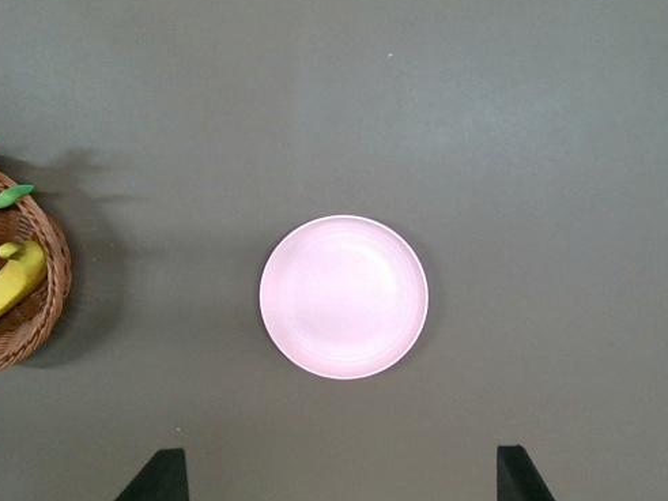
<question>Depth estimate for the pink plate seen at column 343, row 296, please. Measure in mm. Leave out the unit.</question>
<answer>635</answer>
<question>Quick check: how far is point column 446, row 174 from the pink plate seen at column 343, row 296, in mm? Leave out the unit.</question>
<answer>189</answer>
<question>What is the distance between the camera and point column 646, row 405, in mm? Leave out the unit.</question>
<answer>629</answer>
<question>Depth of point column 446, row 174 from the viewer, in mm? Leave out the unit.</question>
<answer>612</answer>
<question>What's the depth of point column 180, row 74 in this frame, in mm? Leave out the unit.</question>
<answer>624</answer>
